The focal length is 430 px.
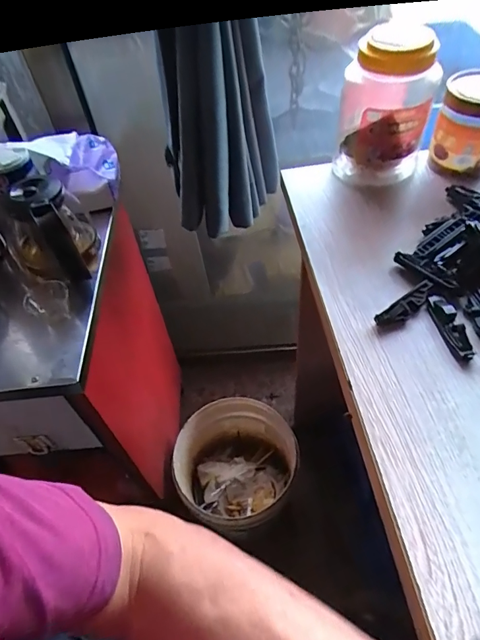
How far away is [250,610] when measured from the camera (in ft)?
0.890

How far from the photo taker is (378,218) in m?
0.623

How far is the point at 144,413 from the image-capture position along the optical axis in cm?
125.0

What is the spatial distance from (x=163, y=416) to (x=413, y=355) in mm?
962

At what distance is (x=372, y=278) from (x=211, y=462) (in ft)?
2.231

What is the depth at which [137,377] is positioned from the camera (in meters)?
1.198

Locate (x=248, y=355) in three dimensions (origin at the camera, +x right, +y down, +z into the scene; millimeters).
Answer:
(26, 105, 1286)

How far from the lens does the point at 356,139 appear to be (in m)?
0.550

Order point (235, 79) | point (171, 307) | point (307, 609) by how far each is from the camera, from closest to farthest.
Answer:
point (307, 609), point (235, 79), point (171, 307)

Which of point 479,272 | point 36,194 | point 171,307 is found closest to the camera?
point 479,272

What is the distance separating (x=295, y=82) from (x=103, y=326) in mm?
744

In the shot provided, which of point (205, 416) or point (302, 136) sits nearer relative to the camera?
point (205, 416)

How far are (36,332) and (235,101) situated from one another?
43.4 centimetres

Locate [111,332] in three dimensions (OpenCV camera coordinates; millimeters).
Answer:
(-325, 31, 1094)

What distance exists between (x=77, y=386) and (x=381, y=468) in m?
0.339

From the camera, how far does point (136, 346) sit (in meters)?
1.137

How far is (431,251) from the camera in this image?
0.481 m

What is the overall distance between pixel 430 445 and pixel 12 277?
1.869ft

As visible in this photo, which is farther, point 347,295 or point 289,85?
point 289,85

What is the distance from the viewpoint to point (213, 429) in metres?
1.049

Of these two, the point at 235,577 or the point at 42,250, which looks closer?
the point at 235,577

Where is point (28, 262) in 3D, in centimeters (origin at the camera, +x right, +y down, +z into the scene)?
(-28.5, -7.8, 58.3)

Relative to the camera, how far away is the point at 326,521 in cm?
119.0
